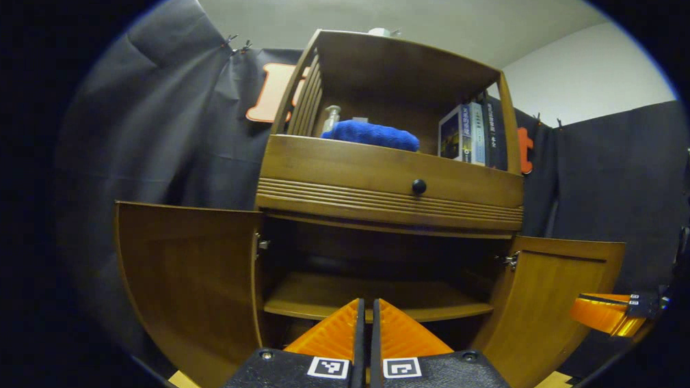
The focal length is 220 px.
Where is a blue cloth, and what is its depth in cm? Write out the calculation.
Location: (353, 131)
Edges: (332, 128), (419, 141)
Apparent size = √((419 − 332)² + (141 − 128)²) = 88 px
True size ≈ 17.1 cm
Distance from the camera = focal length × true size ÷ apparent size = 220 × 17.1 ÷ 88 = 42.8 cm
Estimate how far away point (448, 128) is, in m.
0.660
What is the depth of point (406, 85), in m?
0.665
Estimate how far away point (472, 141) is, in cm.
54.9
